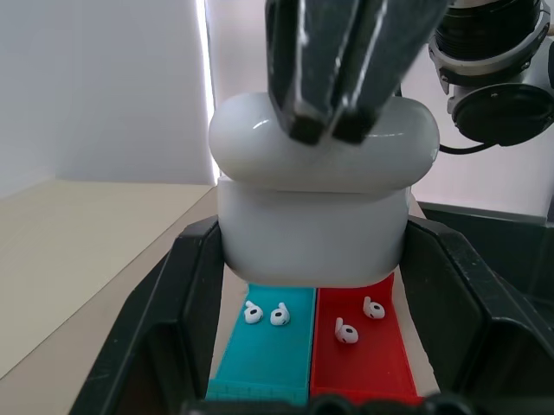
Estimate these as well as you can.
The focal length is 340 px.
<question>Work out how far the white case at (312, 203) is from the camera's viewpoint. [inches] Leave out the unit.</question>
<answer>3.3</answer>
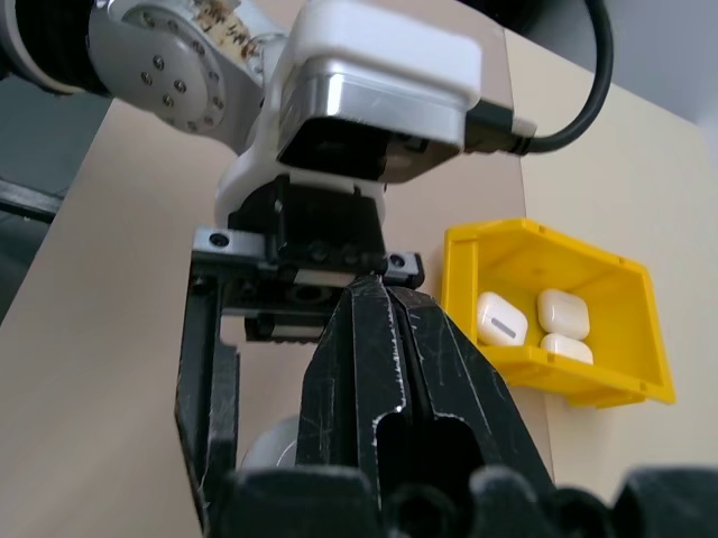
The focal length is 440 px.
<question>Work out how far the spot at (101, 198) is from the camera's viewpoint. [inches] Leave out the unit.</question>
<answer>11.8</answer>
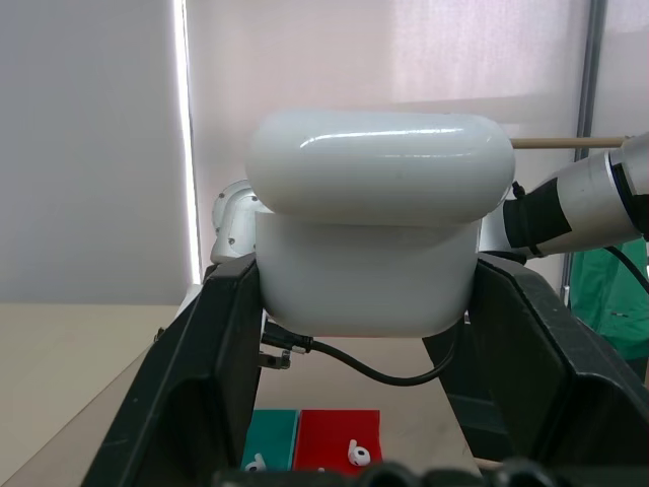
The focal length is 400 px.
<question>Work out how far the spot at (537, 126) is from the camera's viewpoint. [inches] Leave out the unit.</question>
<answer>35.4</answer>
